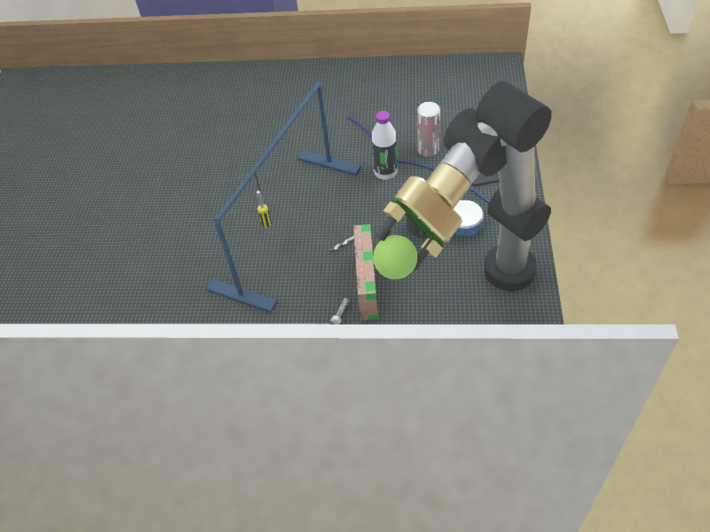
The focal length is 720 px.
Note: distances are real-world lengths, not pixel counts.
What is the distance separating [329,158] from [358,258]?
15.18 inches

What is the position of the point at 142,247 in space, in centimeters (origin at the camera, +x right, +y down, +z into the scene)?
(-48.9, -4.2, 165.8)

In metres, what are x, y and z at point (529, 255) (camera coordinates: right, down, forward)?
(0.368, -0.022, 1.518)

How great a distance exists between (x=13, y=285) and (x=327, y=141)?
30.89 inches

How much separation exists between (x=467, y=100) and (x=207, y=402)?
118.9cm

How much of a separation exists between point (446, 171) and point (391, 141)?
0.499 m

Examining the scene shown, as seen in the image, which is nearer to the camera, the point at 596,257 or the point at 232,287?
the point at 232,287

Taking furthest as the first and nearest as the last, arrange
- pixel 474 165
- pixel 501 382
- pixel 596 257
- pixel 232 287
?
1. pixel 596 257
2. pixel 232 287
3. pixel 474 165
4. pixel 501 382

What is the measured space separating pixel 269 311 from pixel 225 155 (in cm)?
51.7

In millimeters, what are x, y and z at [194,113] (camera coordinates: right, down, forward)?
(-433, -414, 1947)

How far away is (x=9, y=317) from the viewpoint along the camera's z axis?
5.116 ft

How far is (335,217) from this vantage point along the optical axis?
1673 millimetres

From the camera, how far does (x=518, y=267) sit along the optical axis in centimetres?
147.9

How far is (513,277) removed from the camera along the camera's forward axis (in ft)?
4.878

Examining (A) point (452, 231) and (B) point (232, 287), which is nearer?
(A) point (452, 231)

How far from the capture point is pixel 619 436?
41.27 inches

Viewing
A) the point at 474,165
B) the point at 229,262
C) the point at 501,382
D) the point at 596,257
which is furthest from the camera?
the point at 596,257

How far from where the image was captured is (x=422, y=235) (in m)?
1.604

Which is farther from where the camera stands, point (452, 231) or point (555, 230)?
point (555, 230)

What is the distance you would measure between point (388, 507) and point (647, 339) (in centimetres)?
66.1

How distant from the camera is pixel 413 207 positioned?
115.1 centimetres

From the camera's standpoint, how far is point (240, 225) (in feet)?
5.507

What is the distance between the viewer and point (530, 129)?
113.2 cm
